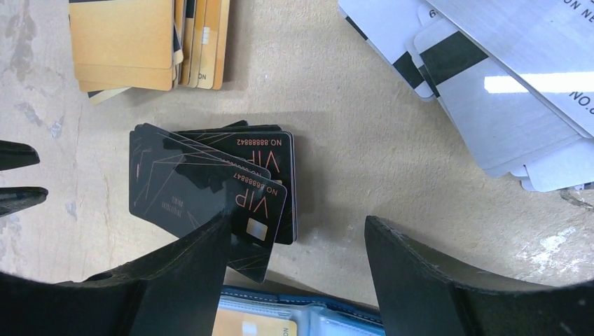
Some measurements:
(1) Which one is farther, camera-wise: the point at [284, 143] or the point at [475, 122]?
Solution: point at [284, 143]
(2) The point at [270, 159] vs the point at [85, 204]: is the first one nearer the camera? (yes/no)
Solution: yes
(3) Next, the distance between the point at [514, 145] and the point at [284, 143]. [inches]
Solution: 3.5
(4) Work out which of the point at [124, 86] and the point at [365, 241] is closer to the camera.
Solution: point at [365, 241]
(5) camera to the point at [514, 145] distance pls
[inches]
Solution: 4.0
